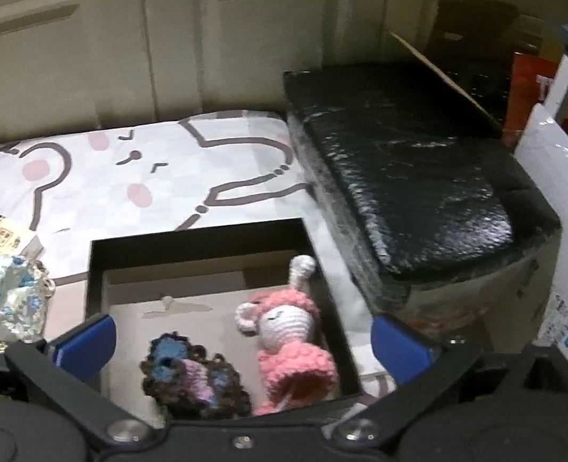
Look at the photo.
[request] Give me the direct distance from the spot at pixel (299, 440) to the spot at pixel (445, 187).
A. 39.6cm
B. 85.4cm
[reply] A
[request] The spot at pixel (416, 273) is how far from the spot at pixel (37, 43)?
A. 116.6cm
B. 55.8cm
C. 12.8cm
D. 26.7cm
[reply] B
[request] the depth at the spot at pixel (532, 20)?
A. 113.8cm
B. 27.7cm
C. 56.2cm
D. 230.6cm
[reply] C
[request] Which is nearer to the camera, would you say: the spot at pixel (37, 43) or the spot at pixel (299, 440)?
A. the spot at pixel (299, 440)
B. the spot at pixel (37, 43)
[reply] A
